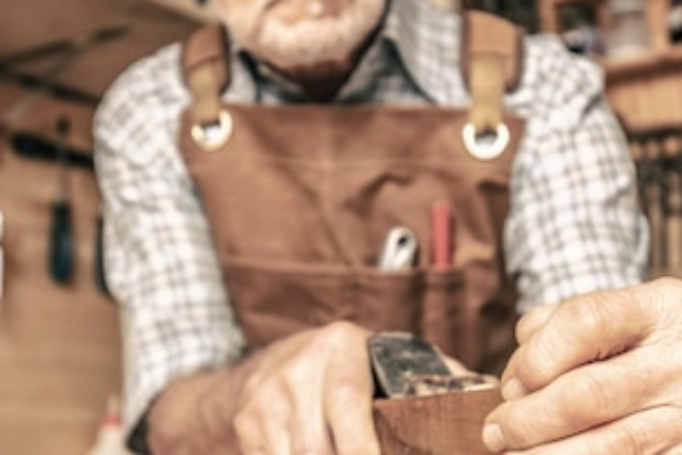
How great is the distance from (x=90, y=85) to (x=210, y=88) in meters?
1.28

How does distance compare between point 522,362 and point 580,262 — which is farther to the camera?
point 580,262

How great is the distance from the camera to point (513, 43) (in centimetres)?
145

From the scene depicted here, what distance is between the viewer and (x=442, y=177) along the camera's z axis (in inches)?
57.0

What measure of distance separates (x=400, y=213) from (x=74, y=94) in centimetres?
151

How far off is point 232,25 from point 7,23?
976mm

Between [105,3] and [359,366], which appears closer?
[359,366]

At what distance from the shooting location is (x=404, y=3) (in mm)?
1541

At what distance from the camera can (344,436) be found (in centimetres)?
84

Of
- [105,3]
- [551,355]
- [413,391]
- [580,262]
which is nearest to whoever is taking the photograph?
[551,355]

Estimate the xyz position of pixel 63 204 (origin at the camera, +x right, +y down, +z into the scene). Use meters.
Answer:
(-0.68, -0.06, 2.66)

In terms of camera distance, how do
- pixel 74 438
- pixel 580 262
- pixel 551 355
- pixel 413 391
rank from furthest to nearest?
pixel 74 438 > pixel 580 262 > pixel 413 391 > pixel 551 355

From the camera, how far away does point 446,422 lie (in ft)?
2.47

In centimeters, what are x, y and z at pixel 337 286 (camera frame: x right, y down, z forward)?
(0, 8, 145)

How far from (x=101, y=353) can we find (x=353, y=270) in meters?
1.53

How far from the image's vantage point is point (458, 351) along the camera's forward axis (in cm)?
147

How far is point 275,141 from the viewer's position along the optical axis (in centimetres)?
148

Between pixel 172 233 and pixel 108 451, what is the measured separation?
4.14 ft

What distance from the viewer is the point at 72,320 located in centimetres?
272

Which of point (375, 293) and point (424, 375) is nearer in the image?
point (424, 375)

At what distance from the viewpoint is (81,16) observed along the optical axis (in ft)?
7.42

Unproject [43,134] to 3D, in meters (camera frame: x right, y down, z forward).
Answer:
(-0.72, -0.22, 2.63)

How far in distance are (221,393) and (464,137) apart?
1.63 feet
